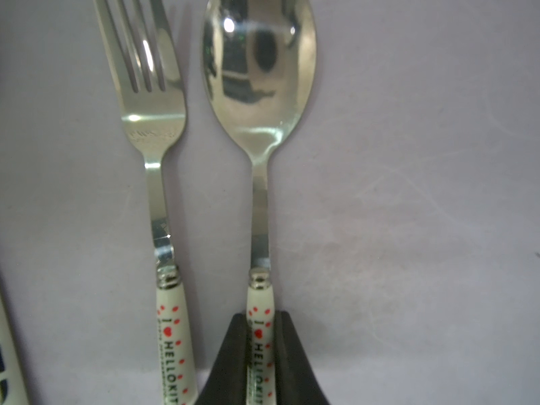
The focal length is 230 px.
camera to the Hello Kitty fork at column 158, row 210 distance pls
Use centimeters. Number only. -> 9
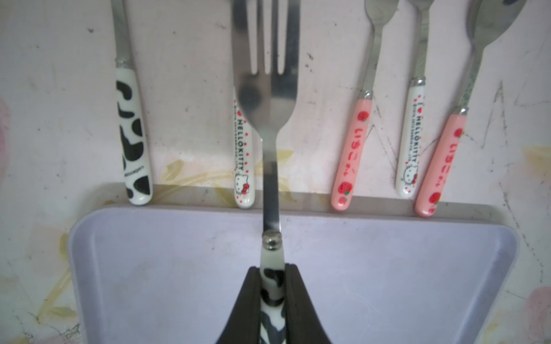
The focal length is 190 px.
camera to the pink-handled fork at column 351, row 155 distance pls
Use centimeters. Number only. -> 14
